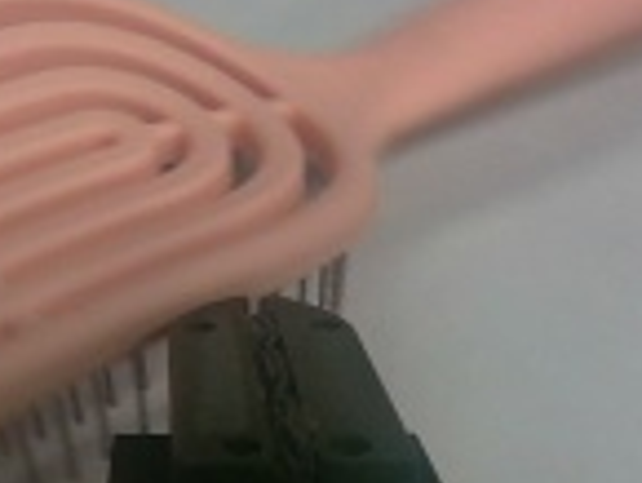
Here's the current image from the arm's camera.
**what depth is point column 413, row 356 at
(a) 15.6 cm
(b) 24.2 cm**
a

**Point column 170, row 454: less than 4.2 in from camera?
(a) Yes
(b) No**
a

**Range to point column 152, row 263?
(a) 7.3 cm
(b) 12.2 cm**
b

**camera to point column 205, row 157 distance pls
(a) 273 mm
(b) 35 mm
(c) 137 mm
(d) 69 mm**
c

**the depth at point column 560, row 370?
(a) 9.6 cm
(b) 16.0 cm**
b

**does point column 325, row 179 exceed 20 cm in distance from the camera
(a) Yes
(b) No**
b

